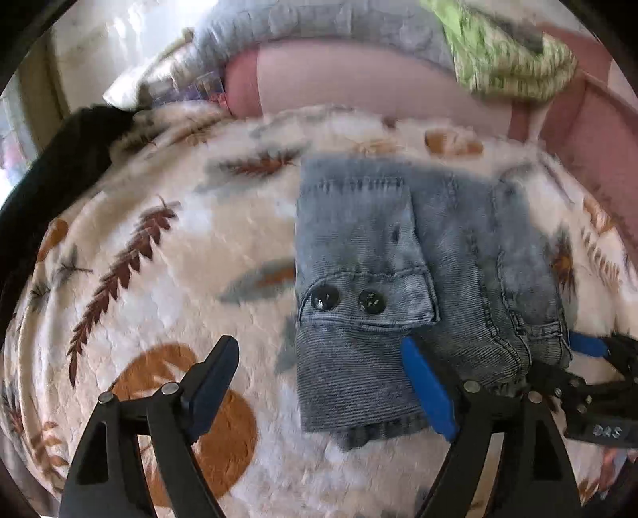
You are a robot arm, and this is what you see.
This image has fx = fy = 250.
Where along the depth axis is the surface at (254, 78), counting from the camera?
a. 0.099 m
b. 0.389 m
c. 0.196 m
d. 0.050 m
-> b. 0.389 m
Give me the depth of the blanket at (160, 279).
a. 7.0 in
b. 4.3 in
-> a. 7.0 in
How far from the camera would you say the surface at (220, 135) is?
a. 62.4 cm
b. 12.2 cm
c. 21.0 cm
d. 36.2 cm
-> d. 36.2 cm
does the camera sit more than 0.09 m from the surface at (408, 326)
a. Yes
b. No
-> a. Yes
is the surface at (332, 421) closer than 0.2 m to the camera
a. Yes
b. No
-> a. Yes
